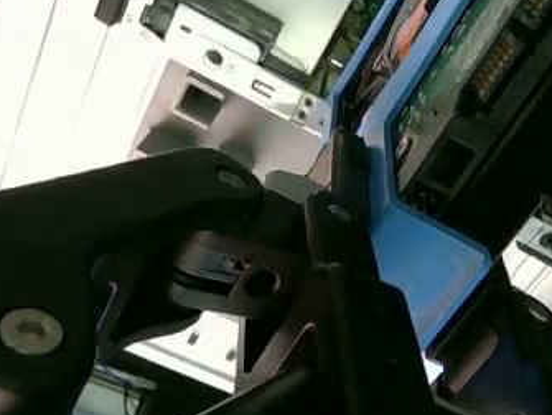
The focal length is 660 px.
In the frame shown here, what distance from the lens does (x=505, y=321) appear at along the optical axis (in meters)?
0.122

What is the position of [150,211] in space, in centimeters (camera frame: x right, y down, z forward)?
(-1.8, 0.1, 9.9)

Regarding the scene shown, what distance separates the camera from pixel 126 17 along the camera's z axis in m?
0.320

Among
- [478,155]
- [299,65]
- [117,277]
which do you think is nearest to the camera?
[117,277]

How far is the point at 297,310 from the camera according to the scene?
10.3 cm

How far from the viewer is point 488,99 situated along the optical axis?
127mm

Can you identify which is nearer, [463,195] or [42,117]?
[463,195]

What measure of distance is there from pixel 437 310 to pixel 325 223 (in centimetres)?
3.8

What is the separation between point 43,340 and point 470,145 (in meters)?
0.090

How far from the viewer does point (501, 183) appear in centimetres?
13.1

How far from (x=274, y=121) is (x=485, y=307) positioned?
0.386m

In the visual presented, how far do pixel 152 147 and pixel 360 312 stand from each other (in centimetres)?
42.4

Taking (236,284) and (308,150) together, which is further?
(308,150)

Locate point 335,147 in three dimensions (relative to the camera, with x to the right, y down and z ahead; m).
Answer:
(0.015, -0.014, 0.159)

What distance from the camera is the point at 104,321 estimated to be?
3.97 inches

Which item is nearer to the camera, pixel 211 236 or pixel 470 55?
pixel 211 236

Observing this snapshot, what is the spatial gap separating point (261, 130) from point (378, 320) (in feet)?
1.401

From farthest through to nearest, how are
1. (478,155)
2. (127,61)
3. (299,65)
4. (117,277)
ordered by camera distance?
(127,61), (299,65), (478,155), (117,277)

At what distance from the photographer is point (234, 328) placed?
0.610 m

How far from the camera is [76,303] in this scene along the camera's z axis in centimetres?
7.9

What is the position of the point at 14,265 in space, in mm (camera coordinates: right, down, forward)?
(-31, 7, 81)

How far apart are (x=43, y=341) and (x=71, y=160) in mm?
500

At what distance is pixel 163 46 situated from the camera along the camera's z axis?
1.048 feet
